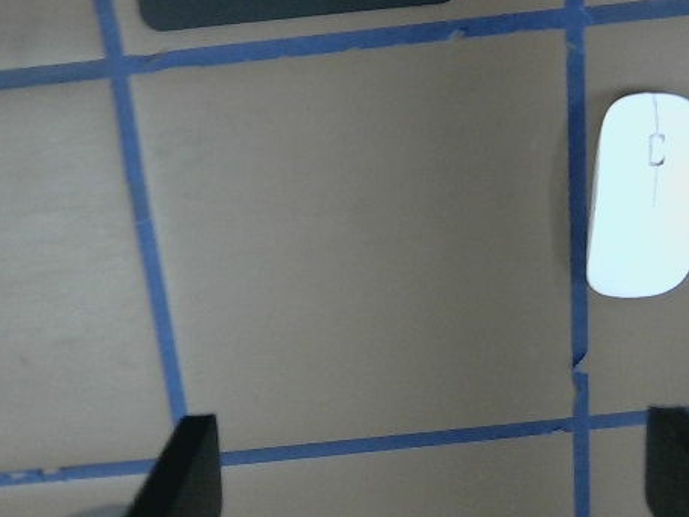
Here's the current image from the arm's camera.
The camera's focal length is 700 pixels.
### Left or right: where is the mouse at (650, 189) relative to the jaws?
Right, no doubt.

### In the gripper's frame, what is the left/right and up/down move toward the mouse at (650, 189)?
It's 0.131 m right and 0.025 m up.

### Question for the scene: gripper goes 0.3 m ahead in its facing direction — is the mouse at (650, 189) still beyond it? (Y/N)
N

